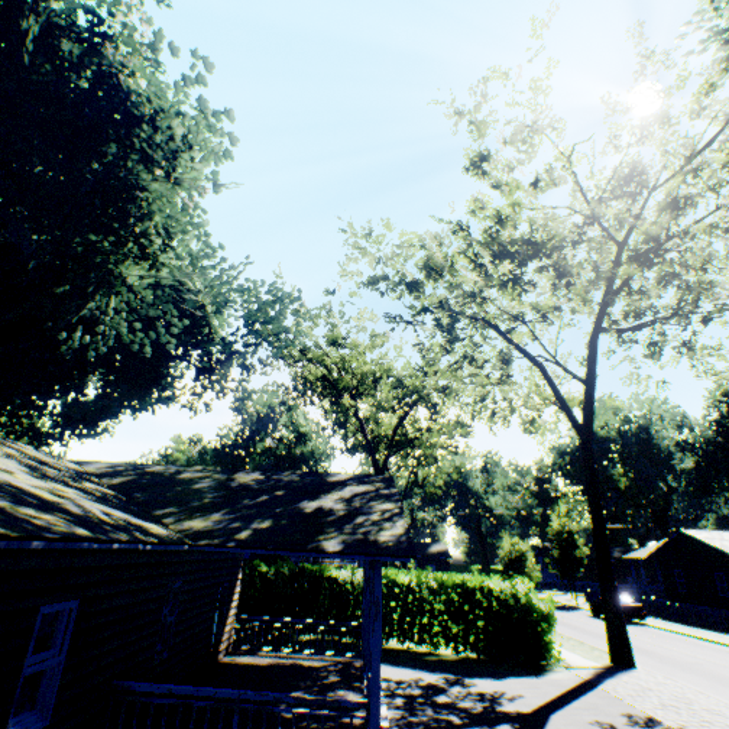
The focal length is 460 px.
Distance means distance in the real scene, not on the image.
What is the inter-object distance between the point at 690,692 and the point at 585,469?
8.24 m

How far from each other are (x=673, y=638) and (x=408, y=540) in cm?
2856

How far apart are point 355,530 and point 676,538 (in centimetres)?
4475

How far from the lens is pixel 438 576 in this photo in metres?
20.6

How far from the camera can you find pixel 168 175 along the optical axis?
608 inches

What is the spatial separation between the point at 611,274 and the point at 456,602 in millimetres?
16118

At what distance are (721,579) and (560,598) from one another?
50.8 ft

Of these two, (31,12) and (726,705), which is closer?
(31,12)

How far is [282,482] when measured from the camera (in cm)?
1381

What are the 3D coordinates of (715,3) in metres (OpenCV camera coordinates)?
(15.07, -15.64, 19.71)

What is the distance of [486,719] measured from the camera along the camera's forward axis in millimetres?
12573

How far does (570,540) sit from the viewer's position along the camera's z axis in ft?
161

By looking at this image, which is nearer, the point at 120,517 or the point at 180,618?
the point at 120,517

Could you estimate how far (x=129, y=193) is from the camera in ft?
47.5

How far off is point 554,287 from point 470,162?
7.67 m

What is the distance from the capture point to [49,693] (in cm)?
708

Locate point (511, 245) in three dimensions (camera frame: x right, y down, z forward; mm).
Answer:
(6867, -5739, 21944)

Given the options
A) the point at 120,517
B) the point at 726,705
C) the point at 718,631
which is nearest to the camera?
the point at 120,517

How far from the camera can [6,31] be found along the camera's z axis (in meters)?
13.6

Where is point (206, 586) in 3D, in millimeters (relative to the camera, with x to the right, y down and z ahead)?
(-4845, 6641, 14343)

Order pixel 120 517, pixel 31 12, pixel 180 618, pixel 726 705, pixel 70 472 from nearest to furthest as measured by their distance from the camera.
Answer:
1. pixel 120 517
2. pixel 70 472
3. pixel 180 618
4. pixel 31 12
5. pixel 726 705

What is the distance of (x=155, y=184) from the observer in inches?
622

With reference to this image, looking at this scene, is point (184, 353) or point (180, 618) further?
point (184, 353)
